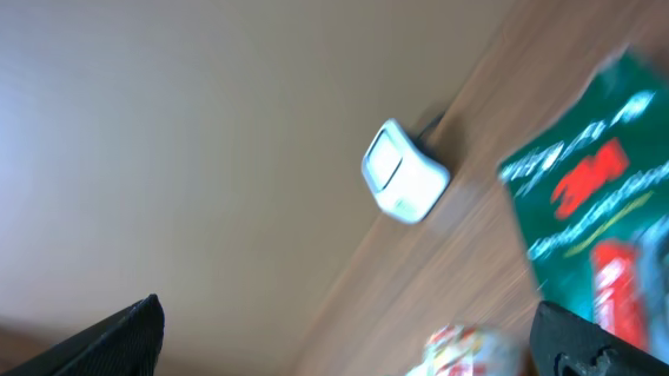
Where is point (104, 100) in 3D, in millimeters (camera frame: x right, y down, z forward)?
(-376, -143, 631)

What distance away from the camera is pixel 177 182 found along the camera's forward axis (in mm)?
715

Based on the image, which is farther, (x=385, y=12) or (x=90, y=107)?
(x=90, y=107)

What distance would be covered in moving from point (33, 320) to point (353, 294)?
2.827ft

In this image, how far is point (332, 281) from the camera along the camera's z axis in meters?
0.830

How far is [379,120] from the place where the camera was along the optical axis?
2.023ft

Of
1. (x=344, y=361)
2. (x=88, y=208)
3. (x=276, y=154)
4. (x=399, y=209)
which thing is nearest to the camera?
(x=399, y=209)

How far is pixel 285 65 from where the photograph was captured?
57.7cm

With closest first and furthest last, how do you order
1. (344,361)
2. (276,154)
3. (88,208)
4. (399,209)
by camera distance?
(399,209), (344,361), (276,154), (88,208)

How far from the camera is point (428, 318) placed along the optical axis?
416 mm

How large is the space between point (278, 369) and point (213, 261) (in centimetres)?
38.8

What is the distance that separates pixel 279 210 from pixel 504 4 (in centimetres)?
50.1

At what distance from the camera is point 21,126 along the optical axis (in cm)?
67.0

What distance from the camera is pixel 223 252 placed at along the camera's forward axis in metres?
0.806

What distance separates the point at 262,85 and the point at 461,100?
305mm

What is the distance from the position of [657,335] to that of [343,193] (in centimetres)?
54.4

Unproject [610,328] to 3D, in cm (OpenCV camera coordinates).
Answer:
(14.7, 7.5, 19.8)

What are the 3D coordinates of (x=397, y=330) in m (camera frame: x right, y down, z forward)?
(0.079, 0.177, 0.475)

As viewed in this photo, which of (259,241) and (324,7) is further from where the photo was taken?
(259,241)

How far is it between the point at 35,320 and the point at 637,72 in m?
1.278

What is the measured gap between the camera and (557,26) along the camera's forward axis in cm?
39.0

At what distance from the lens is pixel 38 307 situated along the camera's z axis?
3.140ft

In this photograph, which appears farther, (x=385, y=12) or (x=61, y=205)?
(x=61, y=205)
